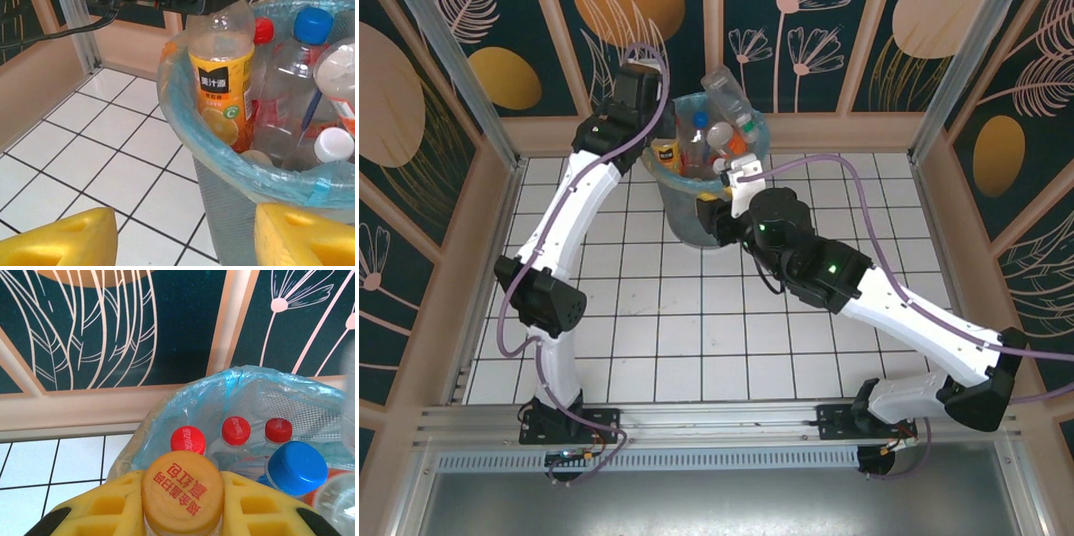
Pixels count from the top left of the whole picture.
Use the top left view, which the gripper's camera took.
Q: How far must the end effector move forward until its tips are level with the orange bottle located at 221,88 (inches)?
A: 8.8 inches
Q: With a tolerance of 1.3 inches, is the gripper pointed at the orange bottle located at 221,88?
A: No
